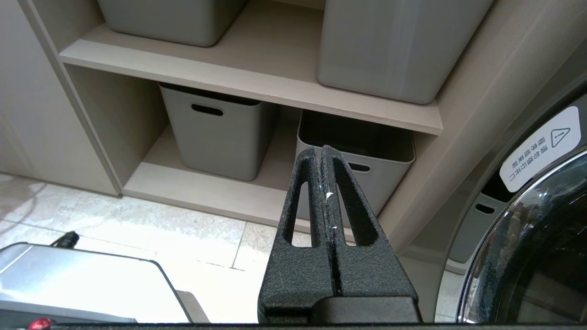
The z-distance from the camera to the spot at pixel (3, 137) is 70 cm.
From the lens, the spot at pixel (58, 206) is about 80 cm away.
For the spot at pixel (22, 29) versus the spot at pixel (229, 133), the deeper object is the spot at pixel (229, 133).
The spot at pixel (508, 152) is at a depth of 34 cm.
